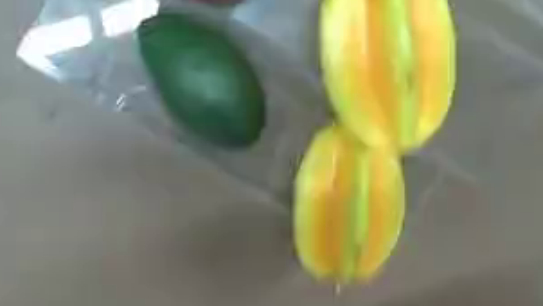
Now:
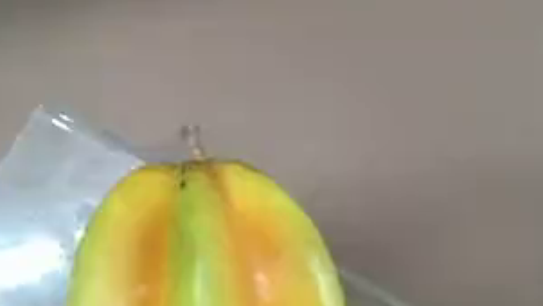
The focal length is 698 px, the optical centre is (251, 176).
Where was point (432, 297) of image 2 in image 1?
out of view
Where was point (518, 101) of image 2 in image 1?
out of view
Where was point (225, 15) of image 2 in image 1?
out of view
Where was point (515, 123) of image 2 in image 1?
out of view
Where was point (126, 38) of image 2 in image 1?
out of view
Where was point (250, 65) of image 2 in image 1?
out of view
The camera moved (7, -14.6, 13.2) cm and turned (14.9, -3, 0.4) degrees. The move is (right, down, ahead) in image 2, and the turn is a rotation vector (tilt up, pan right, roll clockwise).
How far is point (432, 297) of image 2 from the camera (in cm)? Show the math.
In image 1: out of view, so can't triangulate
Depth ≈ 37.4 cm
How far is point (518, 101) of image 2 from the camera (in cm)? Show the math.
In image 1: out of view, so can't triangulate
Depth ≈ 38.5 cm
